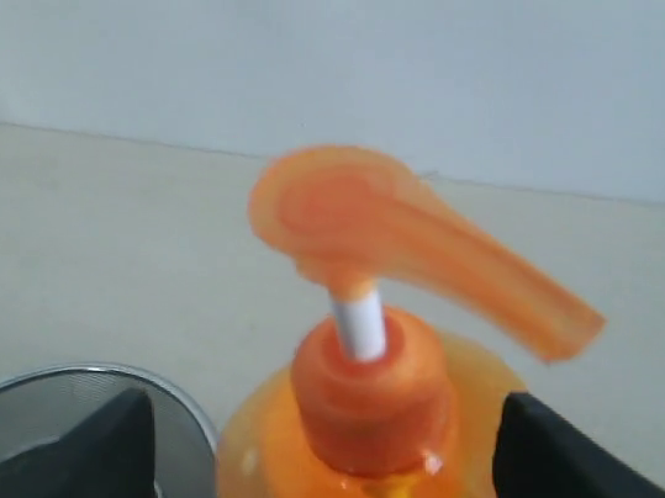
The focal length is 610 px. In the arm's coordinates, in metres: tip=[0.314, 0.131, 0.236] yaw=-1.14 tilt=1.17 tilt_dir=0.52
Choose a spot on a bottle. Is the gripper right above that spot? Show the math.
Bottle: at (355, 487)
Where the gripper would land: (349, 488)
Error right in the picture: about 0.001 m
Error up in the picture: about 0.004 m
Picture right, in the arm's axes = (cos(yaw), sin(yaw)) = (cos(-1.14), sin(-1.14)) = (0.418, -0.909)
Picture up, in the arm's axes = (-sin(yaw), cos(yaw)) = (0.909, 0.418)
Move = error right * picture right + error up * picture up = 0.001 * (0.418, -0.909) + 0.004 * (0.909, 0.418) = (0.004, 0.001) m
Target = tip + move = (0.314, 0.131) + (0.004, 0.001) = (0.318, 0.132) m
Length of the move = sqrt(0.004^2 + 0.001^2) = 0.004 m
Lined up (within 0.02 m)? 0.004 < 0.02, so yes
